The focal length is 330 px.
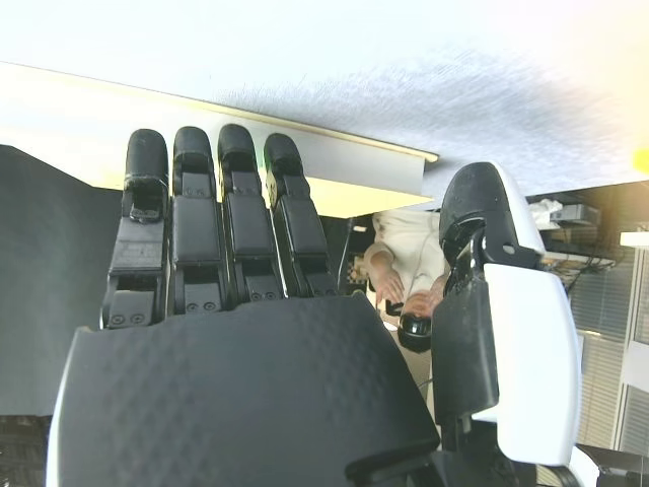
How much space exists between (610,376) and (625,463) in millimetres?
1399

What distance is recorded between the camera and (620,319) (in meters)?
1.427

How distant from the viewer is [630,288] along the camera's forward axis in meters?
1.391

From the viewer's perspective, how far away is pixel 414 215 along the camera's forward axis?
1.280 m

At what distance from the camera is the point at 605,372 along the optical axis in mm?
1477

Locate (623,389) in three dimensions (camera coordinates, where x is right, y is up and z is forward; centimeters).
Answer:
(134.3, -57.7, 140.0)

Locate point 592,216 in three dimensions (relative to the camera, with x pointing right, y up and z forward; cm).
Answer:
(78.0, 13.5, 92.5)

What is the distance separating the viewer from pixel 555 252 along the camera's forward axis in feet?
4.223

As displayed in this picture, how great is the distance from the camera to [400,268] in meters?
1.347

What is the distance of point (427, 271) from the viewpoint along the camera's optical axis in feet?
4.381

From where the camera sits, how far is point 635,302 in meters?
1.371

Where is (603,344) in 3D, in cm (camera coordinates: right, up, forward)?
(132.1, -39.3, 149.3)

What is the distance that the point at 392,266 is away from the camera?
52.83 inches
